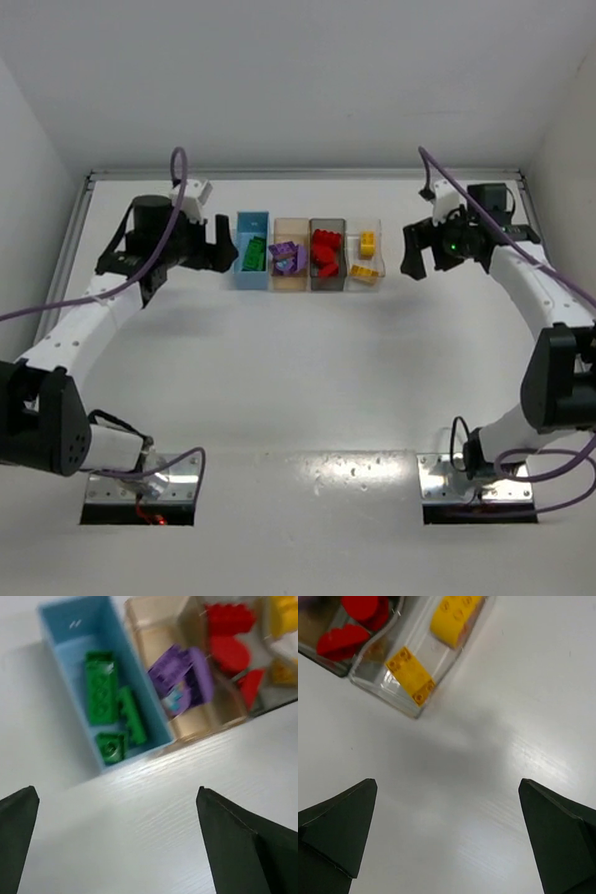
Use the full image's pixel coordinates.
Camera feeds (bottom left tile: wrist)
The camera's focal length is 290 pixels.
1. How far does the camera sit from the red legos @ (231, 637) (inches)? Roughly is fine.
14 in
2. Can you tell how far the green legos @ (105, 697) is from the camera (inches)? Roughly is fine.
13 in
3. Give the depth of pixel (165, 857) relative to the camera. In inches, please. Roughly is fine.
13 in
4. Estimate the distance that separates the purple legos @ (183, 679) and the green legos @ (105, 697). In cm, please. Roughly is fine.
9 cm
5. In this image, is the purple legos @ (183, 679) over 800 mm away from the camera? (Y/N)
N
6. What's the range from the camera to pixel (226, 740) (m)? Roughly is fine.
0.37 m
